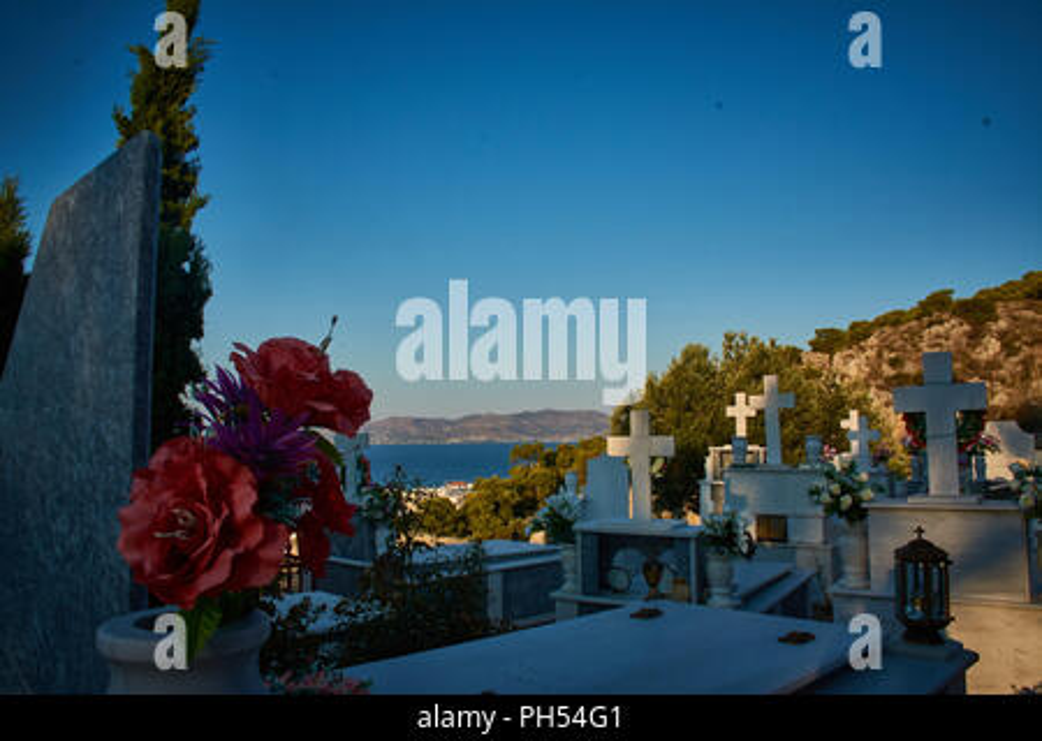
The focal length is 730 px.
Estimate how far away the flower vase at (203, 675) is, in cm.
149.9
